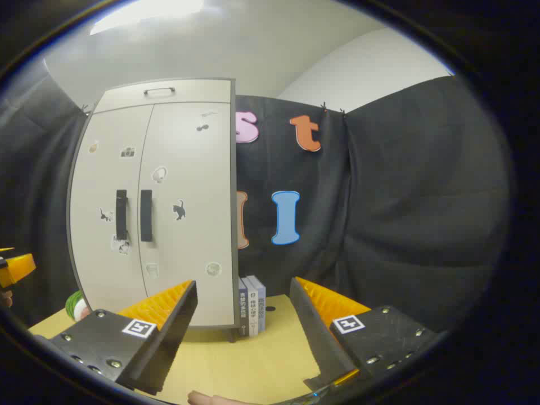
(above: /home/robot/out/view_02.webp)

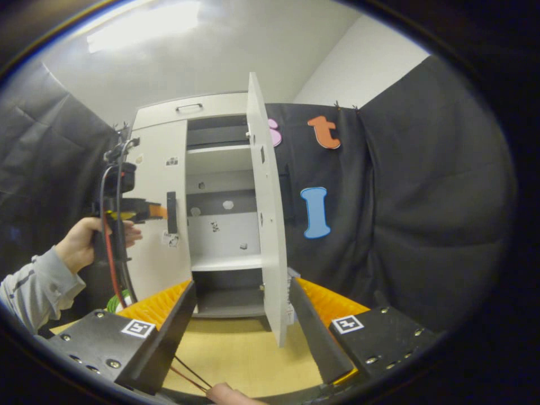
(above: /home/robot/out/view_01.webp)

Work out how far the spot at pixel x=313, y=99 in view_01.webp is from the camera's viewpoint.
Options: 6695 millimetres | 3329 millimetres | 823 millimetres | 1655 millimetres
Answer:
823 millimetres
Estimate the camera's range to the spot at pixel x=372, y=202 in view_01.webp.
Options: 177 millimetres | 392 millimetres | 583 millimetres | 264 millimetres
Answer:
392 millimetres
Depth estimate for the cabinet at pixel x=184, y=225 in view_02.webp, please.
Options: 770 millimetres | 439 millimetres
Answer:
439 millimetres
